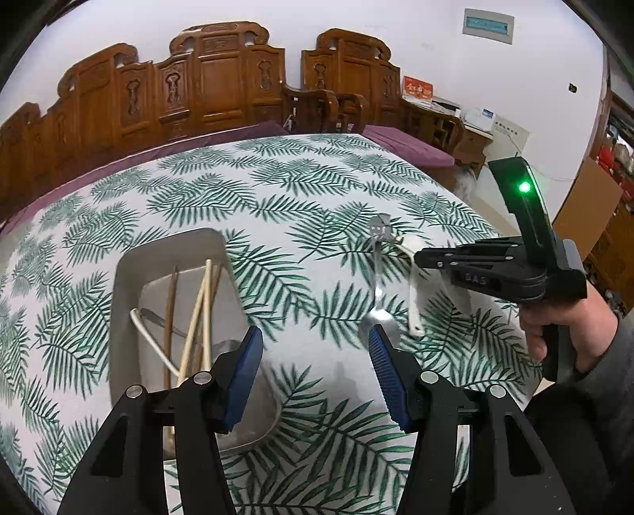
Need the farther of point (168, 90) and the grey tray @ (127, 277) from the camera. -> point (168, 90)
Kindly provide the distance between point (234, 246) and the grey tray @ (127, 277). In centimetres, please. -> about 14.2 cm
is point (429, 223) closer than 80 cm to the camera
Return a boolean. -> true
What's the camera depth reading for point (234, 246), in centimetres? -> about 29.8 cm
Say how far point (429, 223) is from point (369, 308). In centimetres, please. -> about 22.3 cm
